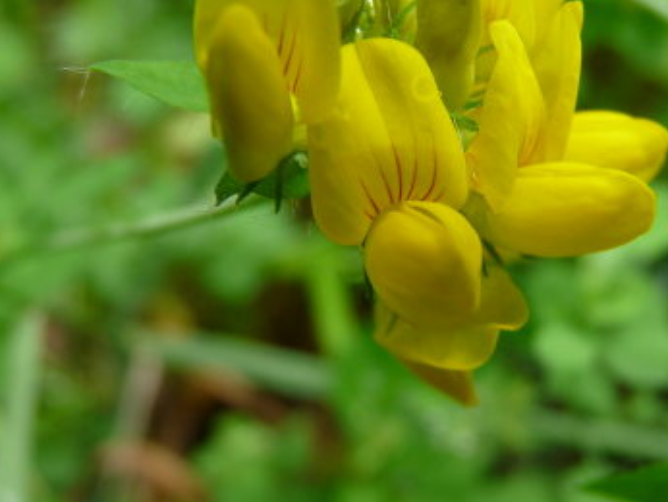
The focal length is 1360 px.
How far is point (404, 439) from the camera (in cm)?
10.5
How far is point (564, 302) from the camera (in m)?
0.09
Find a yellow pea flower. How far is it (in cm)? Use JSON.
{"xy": [410, 213], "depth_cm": 5.8}
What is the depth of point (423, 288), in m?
0.06
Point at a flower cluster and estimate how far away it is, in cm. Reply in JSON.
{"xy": [419, 95], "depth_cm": 5.6}
